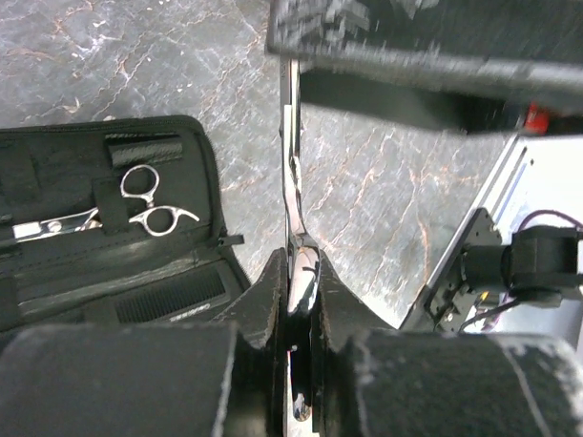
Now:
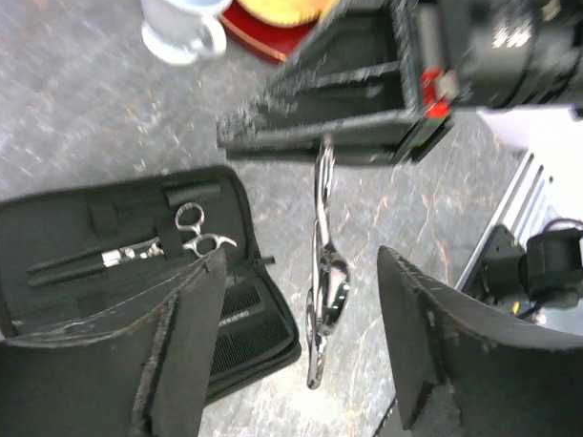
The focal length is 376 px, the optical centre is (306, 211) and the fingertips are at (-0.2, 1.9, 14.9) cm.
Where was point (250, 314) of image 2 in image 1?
[212, 307]
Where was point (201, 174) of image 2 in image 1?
[158, 126]
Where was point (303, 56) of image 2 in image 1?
out of view
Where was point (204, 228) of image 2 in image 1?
[158, 197]
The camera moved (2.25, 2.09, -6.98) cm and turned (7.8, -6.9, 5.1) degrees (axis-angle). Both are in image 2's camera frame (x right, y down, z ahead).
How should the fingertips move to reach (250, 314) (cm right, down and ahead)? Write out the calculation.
Same point in image 1: (212, 307)
Lens distortion: small
Without the rotation = (212, 307) rotated by (-7.8, 6.9, -5.1) degrees = (267, 367)
Disparity in y = 367 - 314 = 53 px
Pixels from centre = 367 - 211 = 156 px
Depth = (focal length · move down - pixels from centre · move ahead) / disparity = (376 · 2.09 - 156 · (-6.98)) / 53 = (785.84 - (-1088.88)) / 53 = 1874.72 / 53 = 35.4 cm
Right of the camera = (x - centre x) · depth / focal length = (250 - 306) · 35.4 / 376 = -5.3 cm
Down from the camera = (y - centre y) · depth / focal length = (314 - 211) · 35.4 / 376 = 9.7 cm
From the fingertips = (right, down, depth) - fingertips = (-5.3, 9.7, 35.4) - (-0.2, 1.9, 14.9) = (-5.1, 7.8, 20.5) cm
Between the fingers? no
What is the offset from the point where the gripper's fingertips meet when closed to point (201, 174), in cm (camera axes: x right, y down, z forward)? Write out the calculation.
Same point in image 1: (158, 126)
Lens distortion: small
Without the rotation = (158, 126) rotated by (-7.8, 6.9, -5.1) degrees = (206, 191)
Disparity in y = 191 - 174 = 17 px
Pixels from centre = 191 - 211 = -20 px
Depth = (focal length · move down - pixels from centre · move ahead) / disparity = (376 · 2.09 - (-20) · (-6.98)) / 17 = (785.84 - 139.6) / 17 = 646.24 / 17 = 38.0 cm
Right of the camera = (x - centre x) · depth / focal length = (201 - 306) · 38.0 / 376 = -10.6 cm
Down from the camera = (y - centre y) · depth / focal length = (174 - 211) · 38.0 / 376 = -3.7 cm
From the fingertips = (right, down, depth) - fingertips = (-10.6, -3.7, 38.0) - (-0.2, 1.9, 14.9) = (-10.4, -5.6, 23.1) cm
Between the fingers? no
